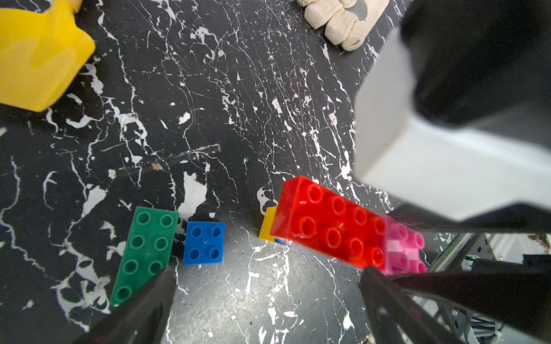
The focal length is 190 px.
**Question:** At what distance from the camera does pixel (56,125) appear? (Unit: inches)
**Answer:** Its depth is about 6.0 in.

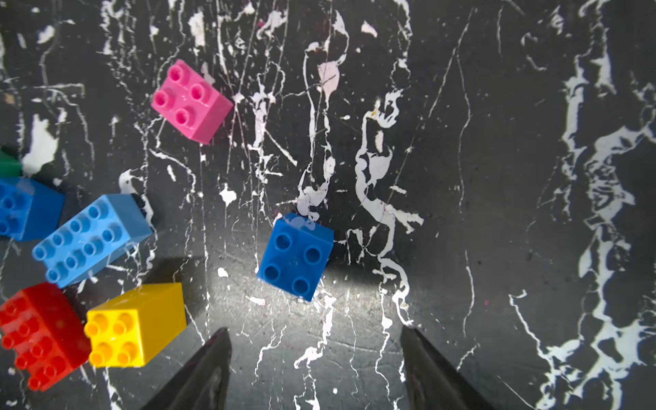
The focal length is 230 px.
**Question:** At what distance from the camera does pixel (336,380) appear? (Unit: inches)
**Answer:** Its depth is about 6.4 in.

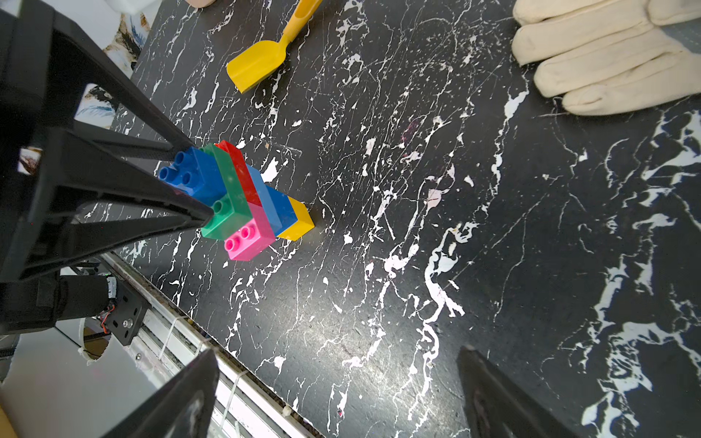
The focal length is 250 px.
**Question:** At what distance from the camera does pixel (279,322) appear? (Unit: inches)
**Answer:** Its depth is about 11.6 in.

